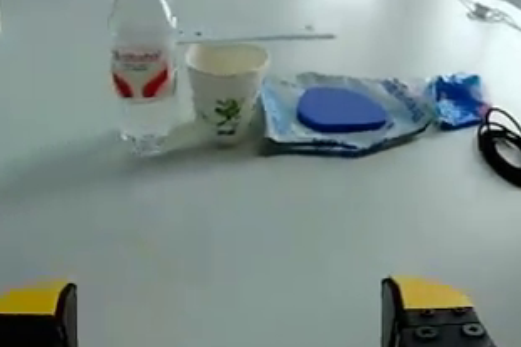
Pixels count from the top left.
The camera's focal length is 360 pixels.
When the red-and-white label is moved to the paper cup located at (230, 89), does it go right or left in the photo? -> right
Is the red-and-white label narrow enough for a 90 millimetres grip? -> yes
